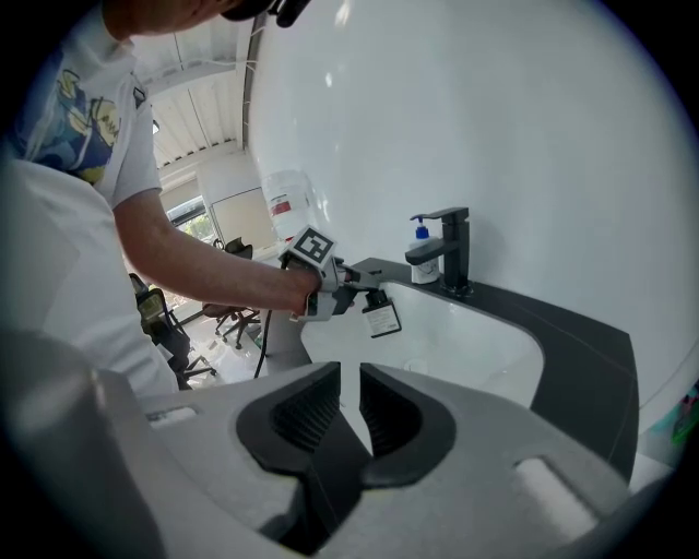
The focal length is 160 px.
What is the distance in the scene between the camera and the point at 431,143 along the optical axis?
0.291 m

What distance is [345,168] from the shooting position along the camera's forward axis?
1.883 feet

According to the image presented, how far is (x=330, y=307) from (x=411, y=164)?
40.8 centimetres

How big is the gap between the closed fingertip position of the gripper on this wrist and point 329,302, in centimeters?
18.3

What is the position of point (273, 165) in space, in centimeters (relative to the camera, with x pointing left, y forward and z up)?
(74.7, 131.9, 112.2)

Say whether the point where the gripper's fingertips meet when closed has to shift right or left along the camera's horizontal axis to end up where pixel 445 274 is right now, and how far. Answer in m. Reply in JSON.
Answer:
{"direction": "right", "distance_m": 0.219}

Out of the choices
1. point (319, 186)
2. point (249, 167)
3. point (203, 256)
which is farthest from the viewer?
point (249, 167)

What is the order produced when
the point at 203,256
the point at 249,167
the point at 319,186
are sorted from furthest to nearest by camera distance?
the point at 249,167
the point at 319,186
the point at 203,256

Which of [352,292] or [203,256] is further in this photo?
[352,292]

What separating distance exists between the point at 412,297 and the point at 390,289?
0.267ft

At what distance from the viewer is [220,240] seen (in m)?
2.275

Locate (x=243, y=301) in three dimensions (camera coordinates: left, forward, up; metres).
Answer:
(0.166, 0.227, -0.032)

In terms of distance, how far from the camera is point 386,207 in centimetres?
50.9

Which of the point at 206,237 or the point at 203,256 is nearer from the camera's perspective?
the point at 203,256

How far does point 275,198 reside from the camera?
0.846 m

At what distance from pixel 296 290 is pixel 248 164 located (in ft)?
10.598

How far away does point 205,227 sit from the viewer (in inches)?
93.47

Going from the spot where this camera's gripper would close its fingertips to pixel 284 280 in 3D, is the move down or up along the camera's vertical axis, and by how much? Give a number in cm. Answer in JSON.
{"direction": "up", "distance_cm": 5.5}

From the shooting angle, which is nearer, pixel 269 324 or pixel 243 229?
pixel 269 324

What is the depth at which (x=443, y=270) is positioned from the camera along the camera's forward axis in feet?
1.118

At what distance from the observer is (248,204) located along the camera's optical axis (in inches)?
90.83

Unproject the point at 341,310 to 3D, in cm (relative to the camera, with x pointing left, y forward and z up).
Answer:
(1.9, 33.0, -6.0)

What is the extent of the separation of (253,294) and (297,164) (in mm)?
1019

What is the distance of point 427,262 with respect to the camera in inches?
14.99

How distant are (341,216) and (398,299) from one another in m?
0.502

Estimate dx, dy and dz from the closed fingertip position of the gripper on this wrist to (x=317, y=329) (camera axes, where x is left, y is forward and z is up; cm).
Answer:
(7.5, 28.4, -6.5)

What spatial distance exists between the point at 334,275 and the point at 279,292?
0.308 ft
